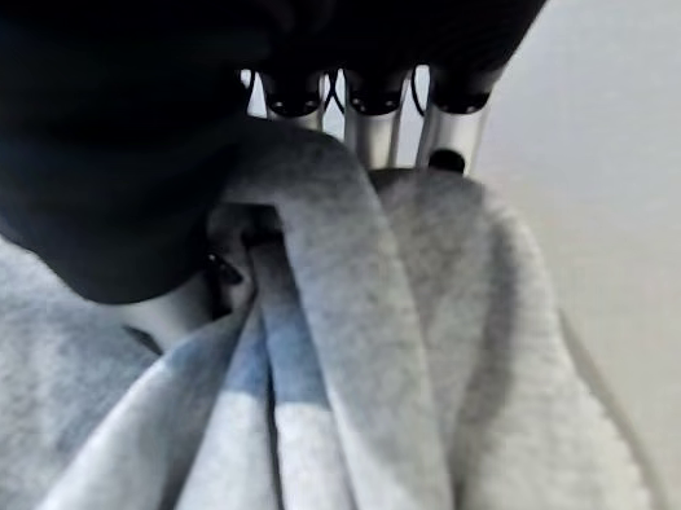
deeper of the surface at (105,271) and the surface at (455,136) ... surface at (455,136)
